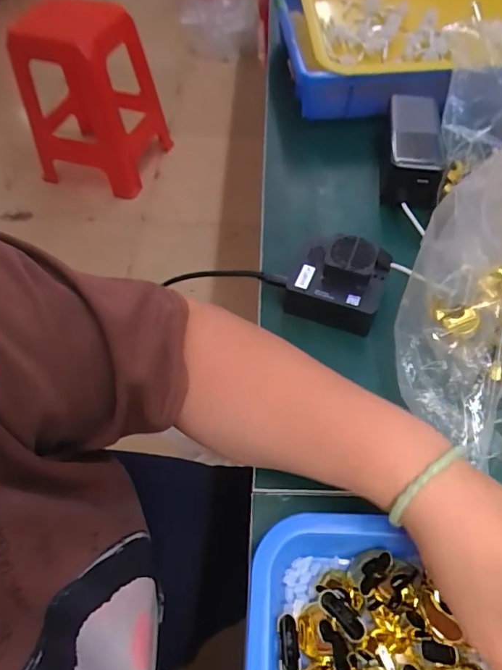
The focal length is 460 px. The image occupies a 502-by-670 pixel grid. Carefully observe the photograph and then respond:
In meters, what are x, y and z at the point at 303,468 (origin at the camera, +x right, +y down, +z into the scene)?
(0.033, 0.082, 0.282)

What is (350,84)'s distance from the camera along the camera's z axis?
519 millimetres

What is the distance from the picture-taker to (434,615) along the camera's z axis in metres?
0.251

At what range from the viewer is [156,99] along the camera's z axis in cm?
163.6

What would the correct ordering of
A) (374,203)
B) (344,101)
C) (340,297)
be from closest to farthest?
(340,297)
(374,203)
(344,101)

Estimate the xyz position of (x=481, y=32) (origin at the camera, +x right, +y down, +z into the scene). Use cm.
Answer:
(25.5, -33.5, 50.5)

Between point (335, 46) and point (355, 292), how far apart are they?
1.184ft

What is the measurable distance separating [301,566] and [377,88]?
1.650 ft

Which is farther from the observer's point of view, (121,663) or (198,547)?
(198,547)

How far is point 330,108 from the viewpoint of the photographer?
1.794 feet

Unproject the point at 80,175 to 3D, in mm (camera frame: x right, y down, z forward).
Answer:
(-580, -545, 1597)

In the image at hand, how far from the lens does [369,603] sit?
0.266 meters

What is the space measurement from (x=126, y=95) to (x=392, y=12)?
131.4 centimetres

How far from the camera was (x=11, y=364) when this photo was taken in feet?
0.725

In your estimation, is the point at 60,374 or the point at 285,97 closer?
the point at 60,374

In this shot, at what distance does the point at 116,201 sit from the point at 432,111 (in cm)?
131.9

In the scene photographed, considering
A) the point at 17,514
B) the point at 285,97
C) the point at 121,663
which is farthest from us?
the point at 285,97

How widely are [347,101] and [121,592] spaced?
536 mm

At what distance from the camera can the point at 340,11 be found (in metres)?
0.609

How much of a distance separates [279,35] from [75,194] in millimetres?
1184

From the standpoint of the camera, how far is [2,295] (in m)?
0.226

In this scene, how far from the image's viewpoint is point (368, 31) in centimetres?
57.5
